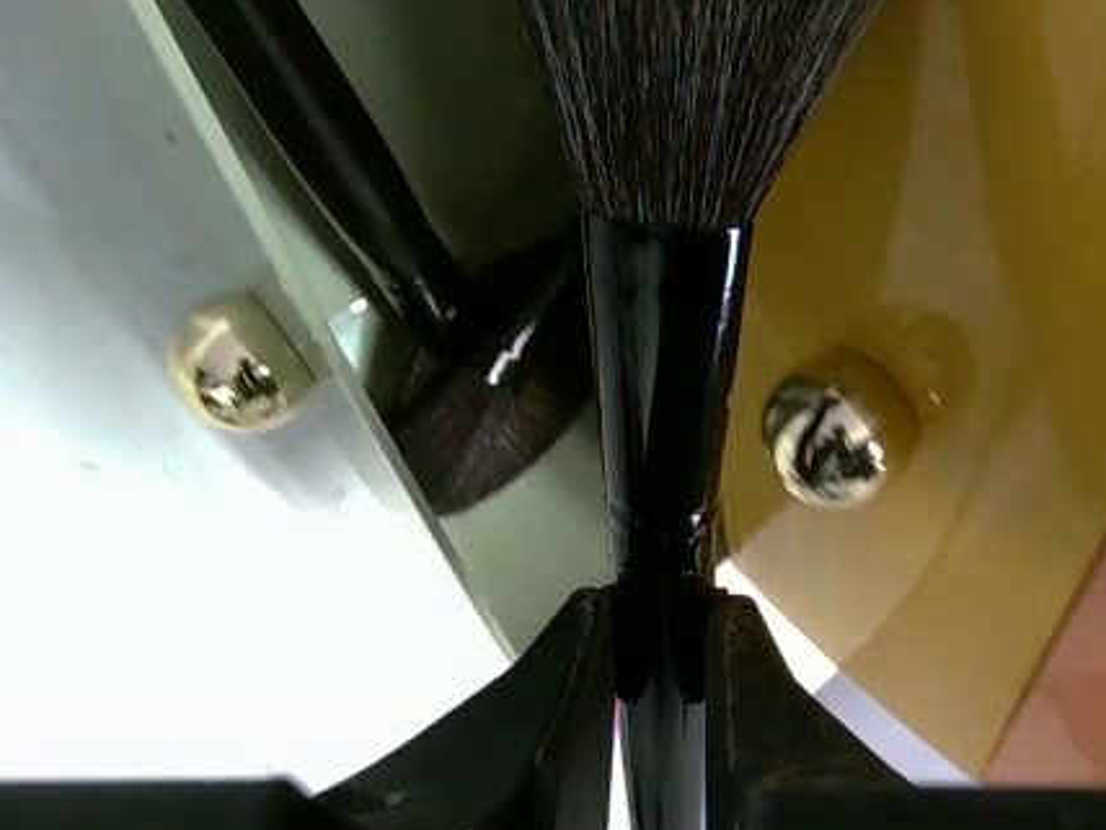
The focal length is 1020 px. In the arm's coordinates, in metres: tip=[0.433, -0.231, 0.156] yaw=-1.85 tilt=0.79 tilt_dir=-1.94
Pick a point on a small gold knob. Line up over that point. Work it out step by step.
Small gold knob: at (241, 376)
Where the gripper would land: (207, 196)
Gap right in the image ~ -0.023 m (measured parallel to the ground, though from here the point appears right of the landing spot)
Gap up in the image ~ 0.011 m (measured parallel to the ground, though from here the point appears below the landing spot)
Image right, in the arm's axes = (cos(yaw), sin(yaw)) = (cos(-1.85), sin(-1.85)) = (-0.276, -0.961)
Image up, in the arm's axes = (-sin(yaw), cos(yaw)) = (0.961, -0.276)
Move = gap right * image right + gap up * image up = -0.023 * (-0.276, -0.961) + 0.011 * (0.961, -0.276) = (0.017, 0.019) m
Goal = tip + move = (0.433, -0.231) + (0.017, 0.019) = (0.450, -0.212) m
Length of the move = sqrt(0.017**2 + 0.019**2) = 0.025 m
Lined up before the move (within 0.02 m)? 0.025 >= 0.02, so no
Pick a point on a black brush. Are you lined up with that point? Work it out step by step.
Black brush: at (696, 1)
Where the gripper would land: (207, 196)
Gap right in the image ~ 0.012 m
Gap up in the image ~ 0.085 m
Image right, in the arm's axes = (cos(yaw), sin(yaw)) = (cos(-1.85), sin(-1.85)) = (-0.276, -0.961)
Image up, in the arm's axes = (-sin(yaw), cos(yaw)) = (0.961, -0.276)
Move = gap right * image right + gap up * image up = 0.012 * (-0.276, -0.961) + 0.085 * (0.961, -0.276) = (0.078, -0.035) m
Goal = tip + move = (0.433, -0.231) + (0.078, -0.035) = (0.511, -0.266) m
Length of the move = sqrt(0.078**2 + (-0.035)**2) = 0.085 m
Lined up (within 0.02 m)? 0.085 >= 0.02, so no
